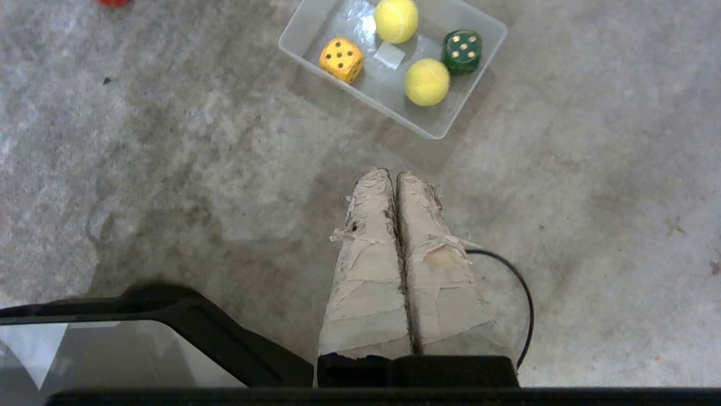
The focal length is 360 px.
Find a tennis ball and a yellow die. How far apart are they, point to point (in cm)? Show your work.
Tennis ball: at (404, 16), depth ≈ 50.4 cm
Yellow die: at (341, 55), depth ≈ 51.6 cm
Difference in the image plane ≈ 10.2 cm
Depth difference = 51.6 − 50.4 = 1.2 cm
Straight-line distance = √(difference in the image plane² + depth difference²) = √(10.2² + 1.2²) = 10.3 cm
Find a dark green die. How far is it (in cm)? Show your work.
Pixel: (462, 41)
Edges: (461, 29), (461, 74)
Size in pixels = 74 − 29 = 45 px
Real size ≈ 6.0 cm
Distance from the camera = focal length × real size ÷ size in pixels = 360 × 6.0 ÷ 45 = 48.0 cm
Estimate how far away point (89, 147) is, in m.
0.599
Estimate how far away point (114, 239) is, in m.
0.597
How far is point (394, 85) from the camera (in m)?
0.565
